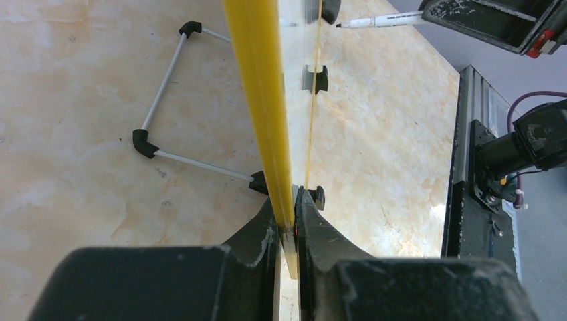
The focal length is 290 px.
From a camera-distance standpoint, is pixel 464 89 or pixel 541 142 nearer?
pixel 541 142

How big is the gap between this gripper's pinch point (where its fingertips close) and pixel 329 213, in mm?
156

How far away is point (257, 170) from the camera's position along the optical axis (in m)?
0.273

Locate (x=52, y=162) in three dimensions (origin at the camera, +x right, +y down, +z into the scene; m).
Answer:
(-0.161, 0.001, 0.195)

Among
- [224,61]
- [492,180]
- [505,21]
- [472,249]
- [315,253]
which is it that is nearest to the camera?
[315,253]

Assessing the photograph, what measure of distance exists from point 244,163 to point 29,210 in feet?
0.506

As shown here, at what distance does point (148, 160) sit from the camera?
227 millimetres

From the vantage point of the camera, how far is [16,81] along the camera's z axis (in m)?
0.203

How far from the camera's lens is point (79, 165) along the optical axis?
0.202 meters

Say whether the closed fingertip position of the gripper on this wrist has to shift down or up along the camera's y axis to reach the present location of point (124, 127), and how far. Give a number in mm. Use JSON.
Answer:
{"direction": "up", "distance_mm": 46}

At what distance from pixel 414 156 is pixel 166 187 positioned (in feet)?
1.117

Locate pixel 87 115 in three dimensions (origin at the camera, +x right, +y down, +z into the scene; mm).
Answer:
(-153, -34, 218)

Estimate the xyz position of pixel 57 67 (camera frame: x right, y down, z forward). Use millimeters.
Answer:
(-179, -72, 221)

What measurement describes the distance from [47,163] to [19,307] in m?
0.087

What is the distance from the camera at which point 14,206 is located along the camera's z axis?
0.576 feet

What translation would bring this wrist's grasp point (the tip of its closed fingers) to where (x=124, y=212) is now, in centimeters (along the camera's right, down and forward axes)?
(-11.7, 1.7, 5.4)

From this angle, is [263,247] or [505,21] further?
[505,21]

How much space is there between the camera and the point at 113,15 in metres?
0.264

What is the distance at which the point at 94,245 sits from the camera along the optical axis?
188 mm

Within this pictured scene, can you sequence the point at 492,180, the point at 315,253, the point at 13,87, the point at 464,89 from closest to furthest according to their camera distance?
the point at 315,253 → the point at 13,87 → the point at 492,180 → the point at 464,89

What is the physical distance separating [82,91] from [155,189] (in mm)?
96

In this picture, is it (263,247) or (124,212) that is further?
(124,212)

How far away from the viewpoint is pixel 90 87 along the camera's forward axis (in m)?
0.227

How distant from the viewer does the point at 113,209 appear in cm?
20.1

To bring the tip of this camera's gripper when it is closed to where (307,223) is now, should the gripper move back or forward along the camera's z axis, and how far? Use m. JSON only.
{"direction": "back", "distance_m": 0.045}

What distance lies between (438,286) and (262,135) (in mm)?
47

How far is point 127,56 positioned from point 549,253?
69.4 cm
